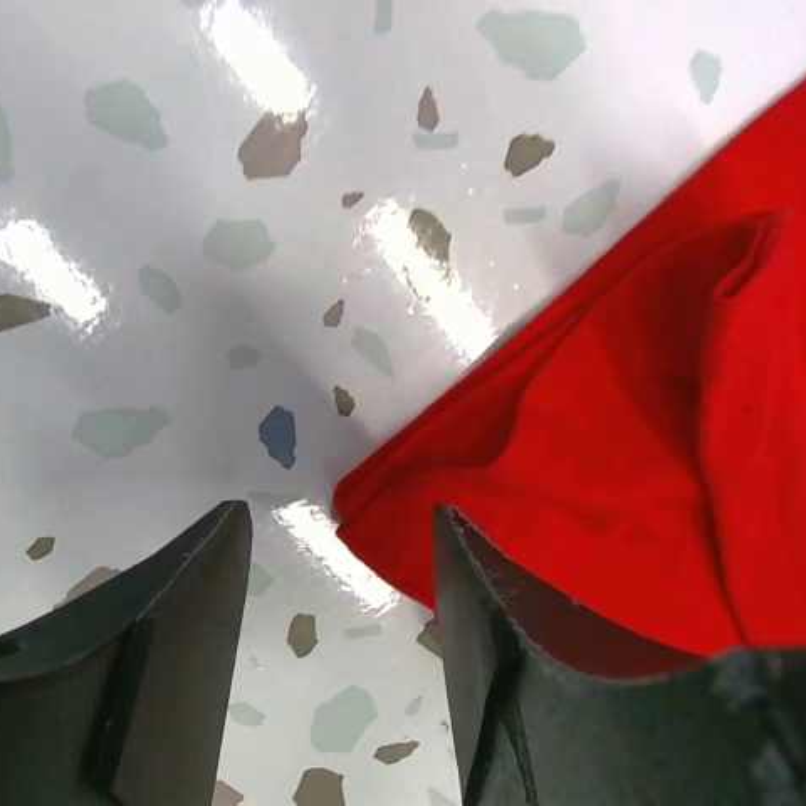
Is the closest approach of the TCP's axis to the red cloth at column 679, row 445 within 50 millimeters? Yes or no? no
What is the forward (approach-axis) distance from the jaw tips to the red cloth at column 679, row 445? 3.0 centimeters
